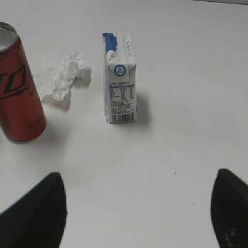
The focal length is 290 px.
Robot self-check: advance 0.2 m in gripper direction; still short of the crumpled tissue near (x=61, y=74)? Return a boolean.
True
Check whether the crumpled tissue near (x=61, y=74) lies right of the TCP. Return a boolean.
False
